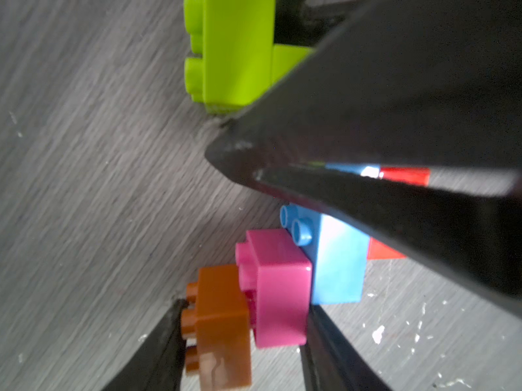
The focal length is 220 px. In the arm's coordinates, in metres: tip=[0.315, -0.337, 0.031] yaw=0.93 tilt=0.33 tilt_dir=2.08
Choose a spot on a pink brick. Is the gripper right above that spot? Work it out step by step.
Pink brick: pixel (273, 264)
Where the gripper would land: (239, 313)
Error right in the image ≈ 0.009 m
Error up in the image ≈ 0.029 m
Image right, in the arm's axes = (cos(yaw), sin(yaw)) = (cos(0.93), sin(0.93)) = (0.598, 0.802)
Image up, in the arm's axes = (-sin(yaw), cos(yaw)) = (-0.802, 0.598)
Move = error right · image right + error up · image up = 0.009 · (0.598, 0.802) + 0.029 · (-0.802, 0.598) = (-0.018, 0.025) m
New position = tip + move = (0.315, -0.337) + (-0.018, 0.025) = (0.297, -0.312) m
Distance to move = √((-0.018)² + 0.025²) = 0.031 m
Lined up (within 0.02 m)? 0.031 ≥ 0.02, so no
